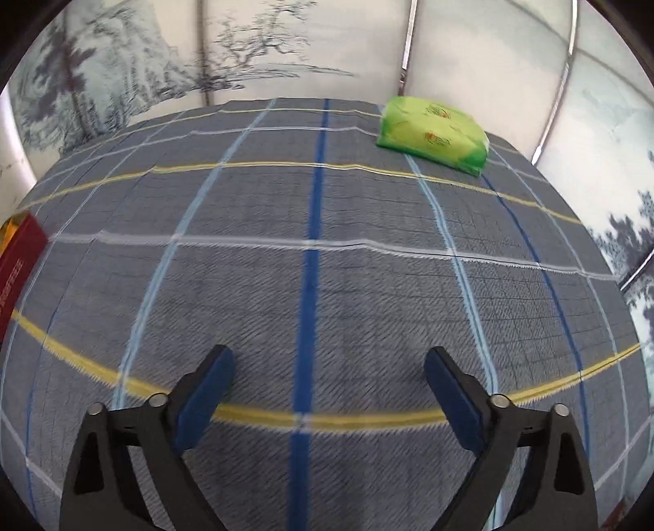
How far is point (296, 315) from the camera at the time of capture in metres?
0.155

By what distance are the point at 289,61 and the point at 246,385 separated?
1.806 feet

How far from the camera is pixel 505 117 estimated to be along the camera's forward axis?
0.359 meters

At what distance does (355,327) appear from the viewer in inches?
5.96

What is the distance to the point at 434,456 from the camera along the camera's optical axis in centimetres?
10.2

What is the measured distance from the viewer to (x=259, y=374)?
0.130 metres

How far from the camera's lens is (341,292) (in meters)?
0.166

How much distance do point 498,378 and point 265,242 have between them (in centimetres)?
19.7

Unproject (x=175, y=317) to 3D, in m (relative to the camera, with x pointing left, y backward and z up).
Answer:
(0.104, -0.147, -0.028)

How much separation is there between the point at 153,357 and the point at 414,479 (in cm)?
17.1

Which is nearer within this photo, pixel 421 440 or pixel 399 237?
pixel 421 440

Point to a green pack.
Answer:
[433, 133]

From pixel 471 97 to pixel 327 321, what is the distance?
0.533 meters

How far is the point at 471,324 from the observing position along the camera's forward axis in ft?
0.503

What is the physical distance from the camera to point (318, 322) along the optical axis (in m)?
0.152

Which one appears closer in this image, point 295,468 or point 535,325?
point 295,468

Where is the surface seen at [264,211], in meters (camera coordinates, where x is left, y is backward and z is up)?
(0.057, -0.214, 0.058)
